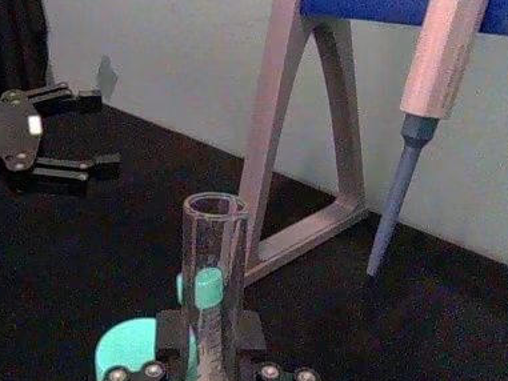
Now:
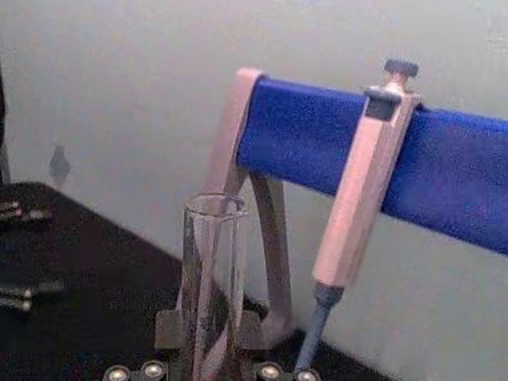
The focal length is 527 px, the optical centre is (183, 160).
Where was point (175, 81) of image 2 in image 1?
out of view
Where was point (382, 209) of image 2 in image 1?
[481, 28]
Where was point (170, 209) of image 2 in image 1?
[224, 105]
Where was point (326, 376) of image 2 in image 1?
[404, 253]
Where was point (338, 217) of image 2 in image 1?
[429, 40]
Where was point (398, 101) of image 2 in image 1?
out of view
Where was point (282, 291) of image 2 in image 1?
[352, 168]
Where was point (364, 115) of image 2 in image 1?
out of view
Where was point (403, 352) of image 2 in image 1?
[491, 223]
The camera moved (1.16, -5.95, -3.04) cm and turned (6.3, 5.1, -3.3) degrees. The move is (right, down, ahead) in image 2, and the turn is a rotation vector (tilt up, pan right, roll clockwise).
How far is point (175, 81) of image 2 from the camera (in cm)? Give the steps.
In image 1: out of view, so can't triangulate
Estimated depth ≈ 63.5 cm
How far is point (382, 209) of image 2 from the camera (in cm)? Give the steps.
In image 1: (481, 28)
Lens distortion: small
Without the rotation = (481, 28) rotated by (-6.3, -5.1, 3.3) degrees = (422, 107)
Shift in y = 107 - 209 = -102 px
Pixels from centre = 107 - 160 = -53 px
Depth = (focal length × move down - pixels from centre × move ahead) / shift = (527 × (-5.95) - (-53) × (-3.04)) / (-102) = (-3135.65 - 161.12) / (-102) = -3296.77 / (-102) = 32.3 cm
